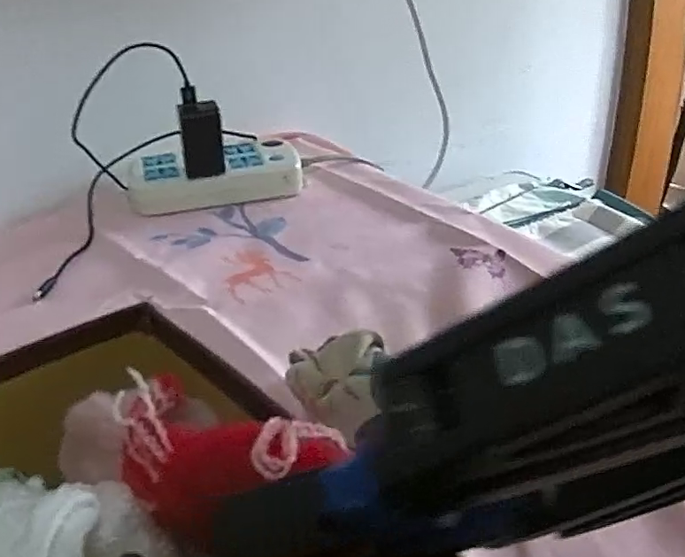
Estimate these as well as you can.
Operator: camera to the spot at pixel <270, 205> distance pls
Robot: 621 millimeters
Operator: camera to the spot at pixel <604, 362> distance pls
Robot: 74 millimeters
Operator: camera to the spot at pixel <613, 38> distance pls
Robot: 1304 millimeters
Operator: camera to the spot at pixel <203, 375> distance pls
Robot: 242 millimeters
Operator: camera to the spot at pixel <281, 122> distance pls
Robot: 790 millimeters
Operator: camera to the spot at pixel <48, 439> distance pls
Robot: 249 millimeters
